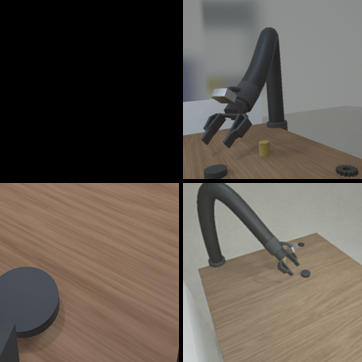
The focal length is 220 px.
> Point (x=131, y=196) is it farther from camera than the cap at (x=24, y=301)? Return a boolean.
true
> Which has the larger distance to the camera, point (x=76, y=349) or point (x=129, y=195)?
point (x=129, y=195)
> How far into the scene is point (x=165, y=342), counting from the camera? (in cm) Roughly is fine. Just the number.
15
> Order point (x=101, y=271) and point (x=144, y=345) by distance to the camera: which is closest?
point (x=144, y=345)
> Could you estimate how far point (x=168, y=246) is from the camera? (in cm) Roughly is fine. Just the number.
19
